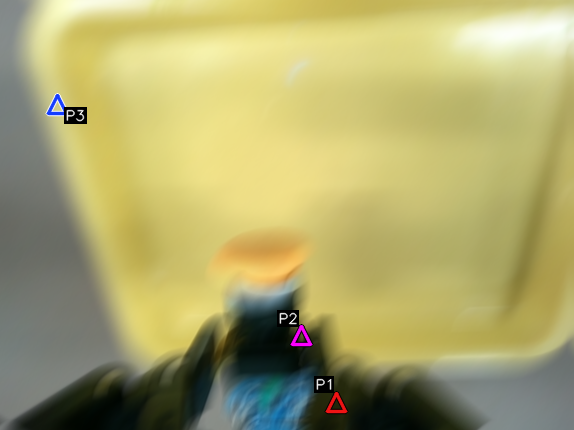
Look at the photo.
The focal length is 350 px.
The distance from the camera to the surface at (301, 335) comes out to 5.8 inches.
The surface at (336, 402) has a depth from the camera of 3.8 inches.
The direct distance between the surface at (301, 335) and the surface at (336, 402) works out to 2.1 inches.
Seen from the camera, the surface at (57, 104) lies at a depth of 7.6 inches.
